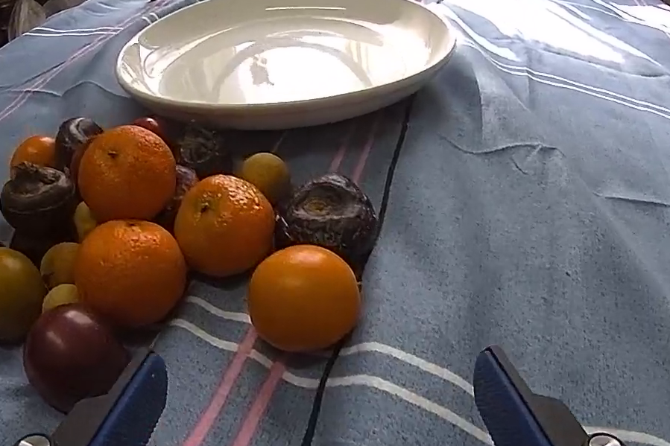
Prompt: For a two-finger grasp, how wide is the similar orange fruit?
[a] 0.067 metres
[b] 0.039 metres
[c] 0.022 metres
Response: b

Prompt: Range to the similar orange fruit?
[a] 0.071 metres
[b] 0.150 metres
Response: b

